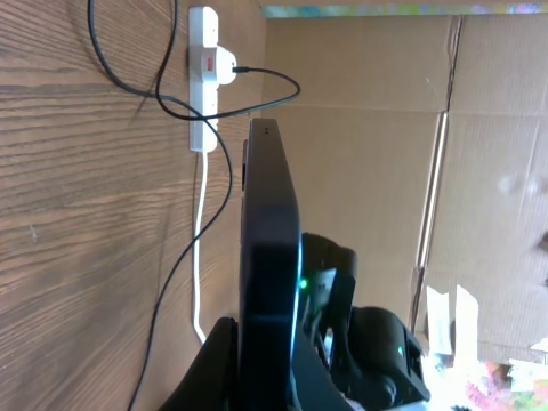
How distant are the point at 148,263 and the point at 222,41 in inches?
16.04

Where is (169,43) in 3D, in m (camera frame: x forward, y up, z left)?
(0.468, 0.208, 0.135)

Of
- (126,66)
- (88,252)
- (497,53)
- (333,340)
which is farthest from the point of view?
(497,53)

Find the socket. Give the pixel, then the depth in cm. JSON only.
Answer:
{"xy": [203, 57], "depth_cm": 51.2}

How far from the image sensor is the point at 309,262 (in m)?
0.311

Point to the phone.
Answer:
[268,217]

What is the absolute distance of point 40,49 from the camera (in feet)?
0.904

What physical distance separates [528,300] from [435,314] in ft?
0.673

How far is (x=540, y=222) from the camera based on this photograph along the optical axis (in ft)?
2.893

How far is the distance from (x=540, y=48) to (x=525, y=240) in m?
0.421

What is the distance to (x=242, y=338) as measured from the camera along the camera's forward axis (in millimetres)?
61

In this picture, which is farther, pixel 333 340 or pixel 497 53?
pixel 497 53

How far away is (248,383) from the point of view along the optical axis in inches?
2.37

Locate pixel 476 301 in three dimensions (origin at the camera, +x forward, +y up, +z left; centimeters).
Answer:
(93.8, -23.6, -49.3)

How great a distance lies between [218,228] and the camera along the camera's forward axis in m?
0.729

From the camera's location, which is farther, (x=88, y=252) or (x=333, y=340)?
(x=88, y=252)

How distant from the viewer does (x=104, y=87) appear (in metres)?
0.354

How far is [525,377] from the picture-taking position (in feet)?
3.109

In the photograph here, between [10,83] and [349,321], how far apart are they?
344mm
